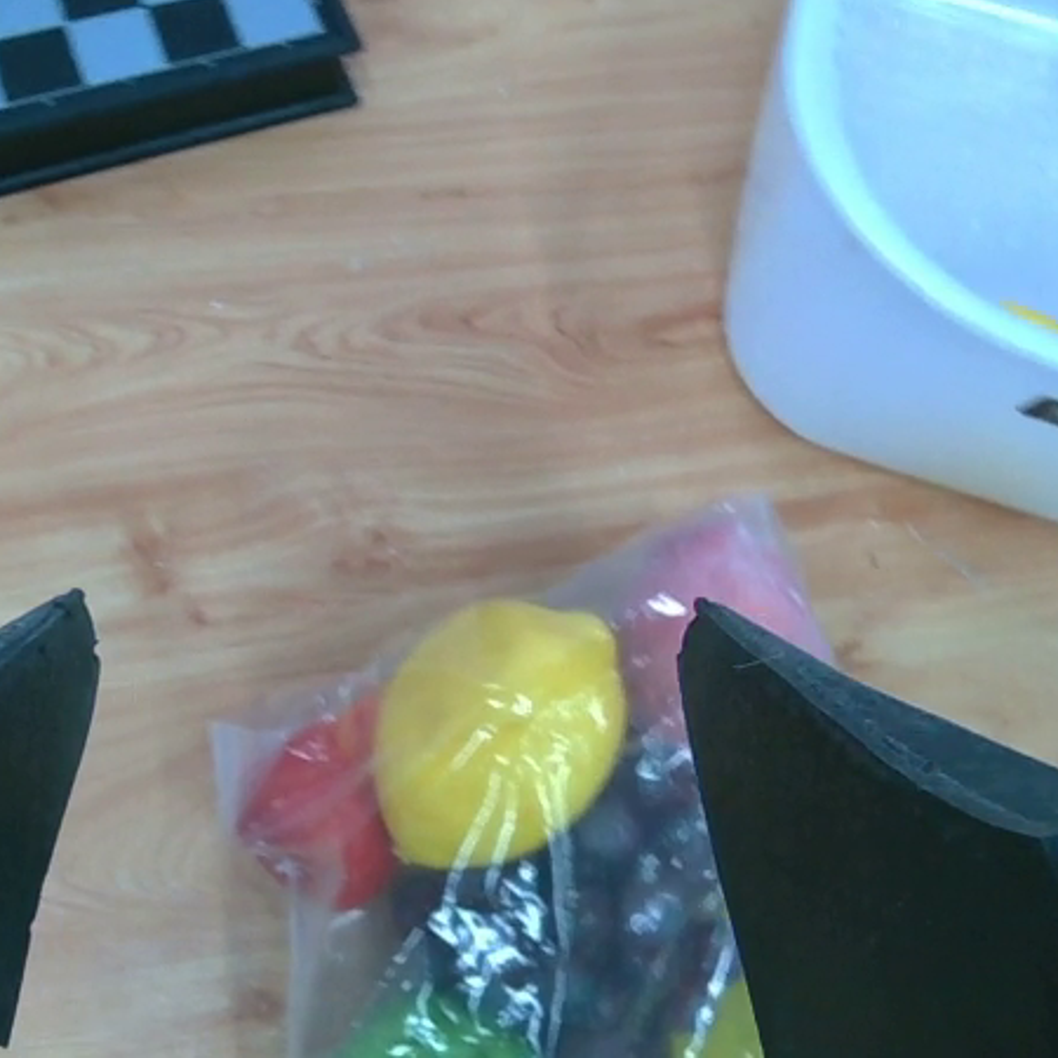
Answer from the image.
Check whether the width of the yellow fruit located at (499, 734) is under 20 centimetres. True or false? True.
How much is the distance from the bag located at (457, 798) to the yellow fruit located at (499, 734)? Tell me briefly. 2 centimetres or so.
